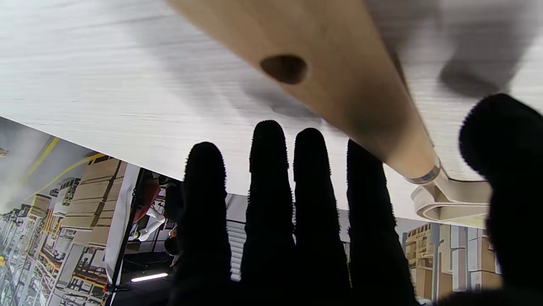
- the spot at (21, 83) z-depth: 14.6 centimeters.
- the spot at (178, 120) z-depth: 16.9 centimeters.
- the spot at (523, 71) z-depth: 8.1 centimeters.
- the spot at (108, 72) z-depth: 12.0 centimeters.
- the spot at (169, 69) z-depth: 11.1 centimeters.
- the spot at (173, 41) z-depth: 9.2 centimeters.
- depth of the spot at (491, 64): 8.1 centimeters.
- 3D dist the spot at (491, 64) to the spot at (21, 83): 25.0 centimeters.
